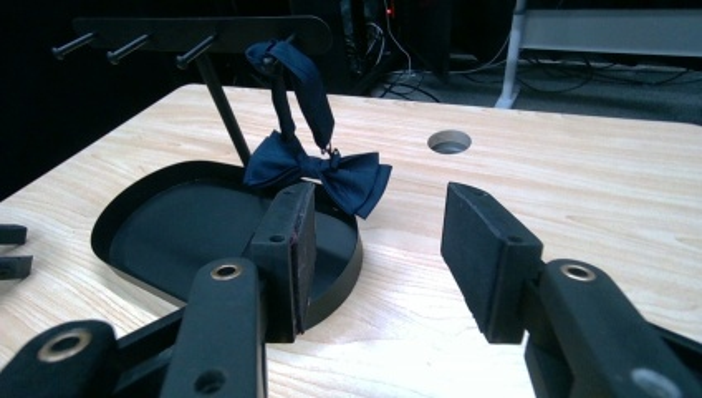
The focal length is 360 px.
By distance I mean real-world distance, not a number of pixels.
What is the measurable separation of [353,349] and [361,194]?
11.2 cm

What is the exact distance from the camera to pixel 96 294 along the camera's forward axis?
0.341 metres

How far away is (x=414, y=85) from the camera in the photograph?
1.847 meters

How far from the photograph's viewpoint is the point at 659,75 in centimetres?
157.5

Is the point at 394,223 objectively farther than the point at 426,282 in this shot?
Yes

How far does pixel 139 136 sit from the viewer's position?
573 millimetres

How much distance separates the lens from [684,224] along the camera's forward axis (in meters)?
0.290

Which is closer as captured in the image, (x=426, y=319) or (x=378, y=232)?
(x=426, y=319)

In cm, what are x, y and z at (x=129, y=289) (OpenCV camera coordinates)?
(-20.9, 8.6, 33.9)

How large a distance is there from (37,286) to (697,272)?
581 millimetres

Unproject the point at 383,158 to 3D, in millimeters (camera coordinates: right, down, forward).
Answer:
(38, -47, 419)

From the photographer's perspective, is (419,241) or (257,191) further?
(257,191)

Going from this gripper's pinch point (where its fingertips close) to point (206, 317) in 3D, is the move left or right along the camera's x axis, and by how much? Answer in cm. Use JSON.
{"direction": "left", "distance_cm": 3.2}

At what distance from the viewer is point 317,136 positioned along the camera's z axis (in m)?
0.255

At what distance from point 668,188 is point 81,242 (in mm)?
595

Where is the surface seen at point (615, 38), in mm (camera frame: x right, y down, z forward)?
(954, -576, 1288)

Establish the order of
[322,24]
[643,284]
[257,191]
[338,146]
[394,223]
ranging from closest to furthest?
[322,24] → [643,284] → [394,223] → [257,191] → [338,146]

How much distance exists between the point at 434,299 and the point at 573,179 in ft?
0.622

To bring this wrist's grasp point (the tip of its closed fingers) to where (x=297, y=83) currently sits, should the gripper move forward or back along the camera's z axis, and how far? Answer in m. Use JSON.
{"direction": "forward", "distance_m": 0.112}

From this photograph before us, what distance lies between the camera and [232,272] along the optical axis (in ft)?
0.229

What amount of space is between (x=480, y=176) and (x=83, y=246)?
1.437ft

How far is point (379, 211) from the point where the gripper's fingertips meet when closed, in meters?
0.245

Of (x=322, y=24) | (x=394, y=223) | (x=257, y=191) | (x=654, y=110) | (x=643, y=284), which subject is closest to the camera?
(x=322, y=24)

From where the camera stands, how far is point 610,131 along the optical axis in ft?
1.271

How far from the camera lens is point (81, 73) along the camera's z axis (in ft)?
3.118

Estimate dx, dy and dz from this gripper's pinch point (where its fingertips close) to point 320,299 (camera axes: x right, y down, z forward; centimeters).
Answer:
(-3.1, 6.7, 15.0)

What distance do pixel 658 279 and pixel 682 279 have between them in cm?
1.5
